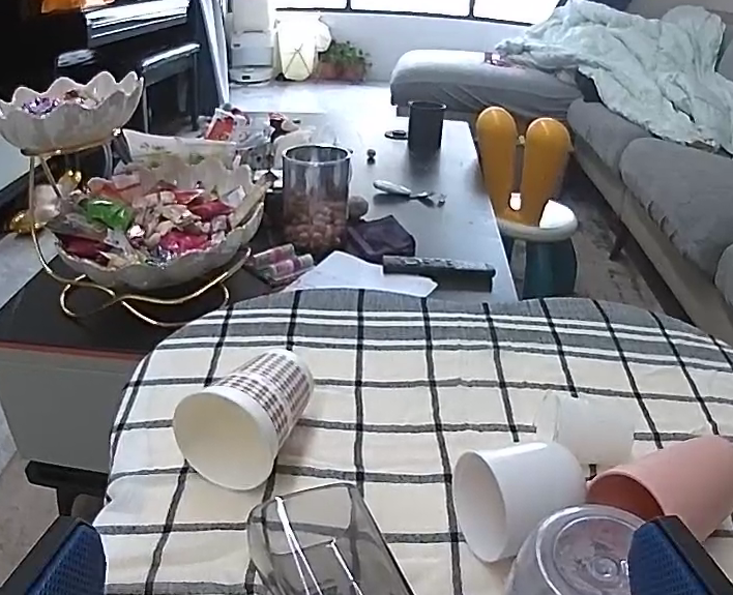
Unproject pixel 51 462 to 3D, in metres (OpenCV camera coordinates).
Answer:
(-0.456, 0.231, 0.817)

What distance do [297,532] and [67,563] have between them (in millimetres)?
260

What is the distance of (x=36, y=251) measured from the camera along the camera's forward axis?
1921mm

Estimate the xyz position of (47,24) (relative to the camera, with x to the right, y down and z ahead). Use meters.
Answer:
(-1.209, -1.063, 2.054)

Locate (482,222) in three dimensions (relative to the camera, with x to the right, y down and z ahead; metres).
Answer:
(0.202, -0.131, 1.092)

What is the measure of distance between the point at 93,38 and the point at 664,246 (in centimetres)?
209.5

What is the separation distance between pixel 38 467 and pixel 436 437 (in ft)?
2.167

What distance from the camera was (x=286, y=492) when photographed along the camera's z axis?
41.1 centimetres

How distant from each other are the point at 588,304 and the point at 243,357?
1.192ft

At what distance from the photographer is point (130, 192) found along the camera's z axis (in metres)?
0.864

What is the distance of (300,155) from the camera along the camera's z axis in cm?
94.8

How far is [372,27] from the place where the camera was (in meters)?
4.554

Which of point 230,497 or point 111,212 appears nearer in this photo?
point 230,497

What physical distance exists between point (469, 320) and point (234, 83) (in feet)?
13.959

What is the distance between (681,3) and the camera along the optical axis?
2958 millimetres

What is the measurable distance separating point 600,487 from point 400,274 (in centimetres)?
55.0

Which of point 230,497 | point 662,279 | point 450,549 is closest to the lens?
point 450,549

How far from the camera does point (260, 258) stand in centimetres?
88.7

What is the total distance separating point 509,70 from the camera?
259.3cm

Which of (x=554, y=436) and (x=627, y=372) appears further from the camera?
(x=627, y=372)

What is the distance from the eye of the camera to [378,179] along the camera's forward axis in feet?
4.225

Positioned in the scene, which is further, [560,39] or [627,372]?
[560,39]

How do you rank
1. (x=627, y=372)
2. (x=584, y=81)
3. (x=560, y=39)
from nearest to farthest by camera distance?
(x=627, y=372) → (x=584, y=81) → (x=560, y=39)
